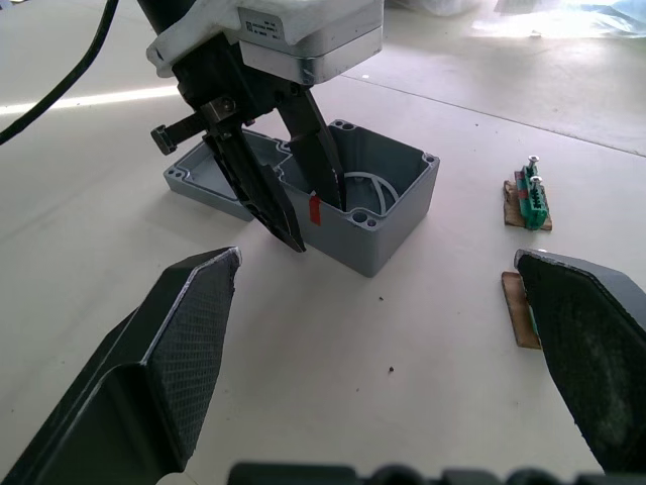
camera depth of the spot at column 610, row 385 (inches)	2.6
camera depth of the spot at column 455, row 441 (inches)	6.4
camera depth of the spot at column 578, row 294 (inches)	3.0
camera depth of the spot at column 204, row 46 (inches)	6.2
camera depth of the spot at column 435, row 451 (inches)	6.3
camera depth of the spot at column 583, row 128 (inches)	12.1
